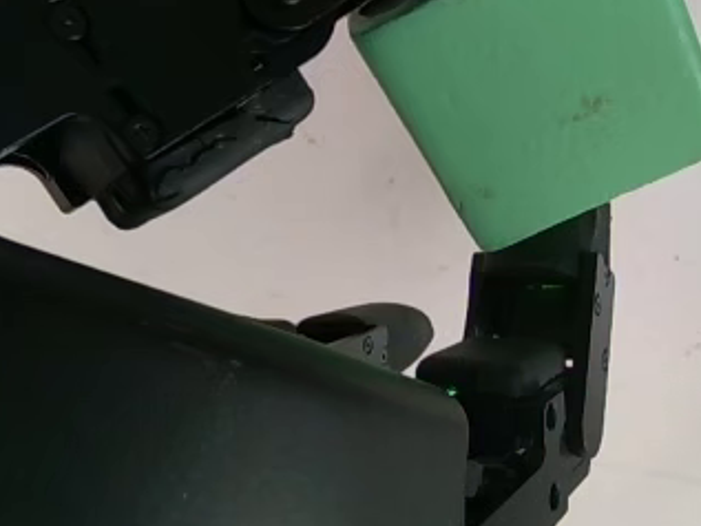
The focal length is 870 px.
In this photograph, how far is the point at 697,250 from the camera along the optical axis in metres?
0.355

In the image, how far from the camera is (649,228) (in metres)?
0.349

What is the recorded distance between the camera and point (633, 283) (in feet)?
1.219

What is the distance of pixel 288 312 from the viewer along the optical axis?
0.393 metres

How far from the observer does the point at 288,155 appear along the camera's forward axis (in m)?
0.331

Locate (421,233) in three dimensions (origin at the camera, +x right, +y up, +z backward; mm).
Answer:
(29, 13, -356)

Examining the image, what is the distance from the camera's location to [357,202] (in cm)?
34.6

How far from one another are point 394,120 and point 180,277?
4.86 inches

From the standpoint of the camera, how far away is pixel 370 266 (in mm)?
370

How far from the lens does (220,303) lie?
390 mm

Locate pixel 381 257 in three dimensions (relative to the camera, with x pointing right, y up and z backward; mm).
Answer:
(13, 3, -367)

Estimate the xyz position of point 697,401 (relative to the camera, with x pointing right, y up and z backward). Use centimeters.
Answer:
(17.2, -6.8, -42.8)

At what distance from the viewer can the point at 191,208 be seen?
1.147 ft
